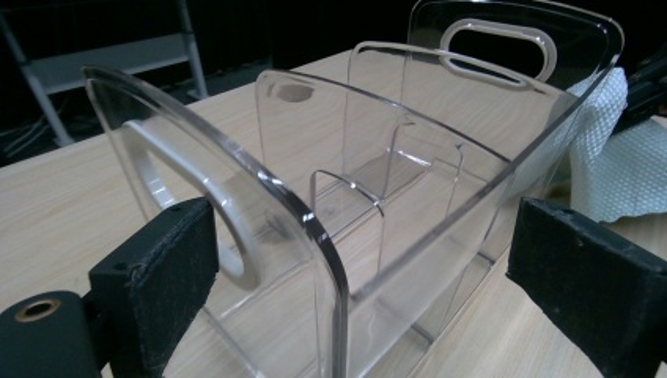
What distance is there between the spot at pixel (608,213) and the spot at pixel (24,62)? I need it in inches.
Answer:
~79.1 in
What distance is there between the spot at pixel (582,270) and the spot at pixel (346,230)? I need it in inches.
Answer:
~7.9 in
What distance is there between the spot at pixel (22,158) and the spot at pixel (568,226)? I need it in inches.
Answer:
~79.2 in
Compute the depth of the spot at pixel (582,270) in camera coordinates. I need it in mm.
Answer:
~68 mm
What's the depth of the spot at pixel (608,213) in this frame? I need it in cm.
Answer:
~25.7 cm
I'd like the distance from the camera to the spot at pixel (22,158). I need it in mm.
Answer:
~1492 mm
